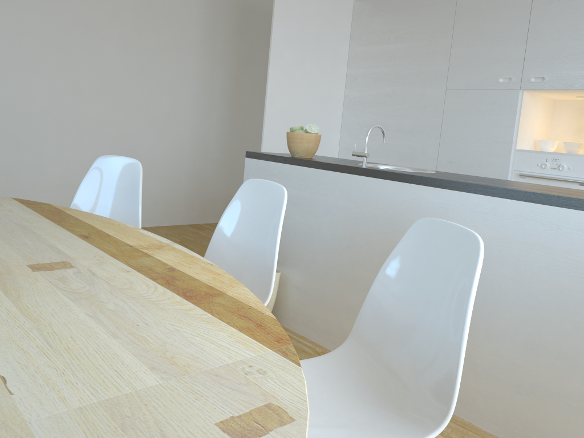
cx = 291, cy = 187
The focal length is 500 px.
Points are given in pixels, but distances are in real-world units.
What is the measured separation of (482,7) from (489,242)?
101 inches

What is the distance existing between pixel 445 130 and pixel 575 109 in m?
0.98

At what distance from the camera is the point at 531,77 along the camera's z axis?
3.59 meters

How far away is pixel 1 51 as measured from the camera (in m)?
4.10

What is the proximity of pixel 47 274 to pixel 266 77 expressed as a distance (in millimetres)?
5061

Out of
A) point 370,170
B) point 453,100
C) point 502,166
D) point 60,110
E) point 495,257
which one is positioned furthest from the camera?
point 60,110

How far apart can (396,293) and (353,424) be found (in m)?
0.35

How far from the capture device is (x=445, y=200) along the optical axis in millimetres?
2097

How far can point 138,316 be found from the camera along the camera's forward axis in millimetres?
916

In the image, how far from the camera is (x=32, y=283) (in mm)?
1036

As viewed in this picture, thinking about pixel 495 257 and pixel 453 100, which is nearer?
pixel 495 257

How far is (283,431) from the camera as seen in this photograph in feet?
1.98

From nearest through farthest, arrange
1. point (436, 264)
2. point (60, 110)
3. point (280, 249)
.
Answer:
1. point (436, 264)
2. point (280, 249)
3. point (60, 110)

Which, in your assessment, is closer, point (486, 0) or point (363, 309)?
point (363, 309)

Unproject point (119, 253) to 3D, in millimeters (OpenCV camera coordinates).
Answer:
(-454, 175, 1329)

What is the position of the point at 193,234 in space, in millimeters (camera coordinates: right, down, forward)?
(-983, 469, 5044)

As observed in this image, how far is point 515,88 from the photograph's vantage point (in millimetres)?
3682

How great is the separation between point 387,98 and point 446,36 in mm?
723

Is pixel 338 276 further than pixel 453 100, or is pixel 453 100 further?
pixel 453 100

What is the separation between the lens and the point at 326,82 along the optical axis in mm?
4714

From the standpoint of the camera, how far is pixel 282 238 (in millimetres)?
2856

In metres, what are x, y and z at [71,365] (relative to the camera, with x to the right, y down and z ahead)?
(-0.31, 0.25, 0.71)

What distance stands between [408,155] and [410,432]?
3466mm
